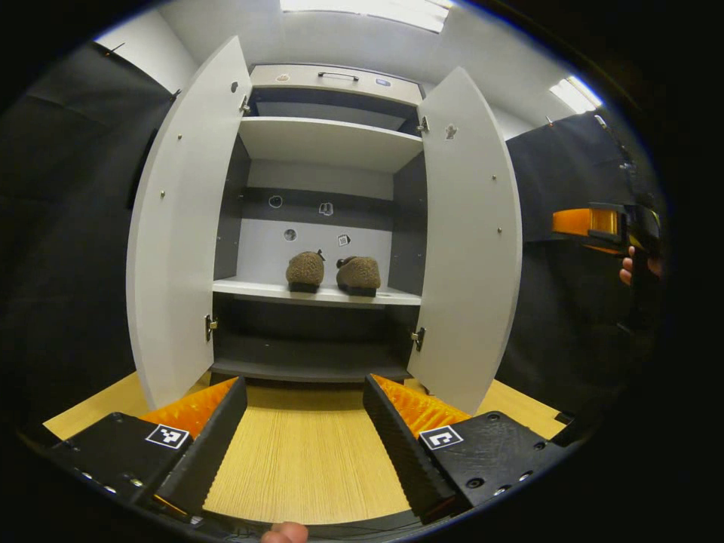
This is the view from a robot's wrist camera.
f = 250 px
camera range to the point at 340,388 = 0.600 m
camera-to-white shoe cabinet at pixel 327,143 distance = 0.581 m
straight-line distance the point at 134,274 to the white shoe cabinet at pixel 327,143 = 0.598 m
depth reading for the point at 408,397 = 0.118 m
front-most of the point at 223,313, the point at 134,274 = The point at 134,274
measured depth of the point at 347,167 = 0.741 m
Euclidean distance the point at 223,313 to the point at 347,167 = 0.644 m
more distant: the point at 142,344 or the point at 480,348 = The point at 480,348
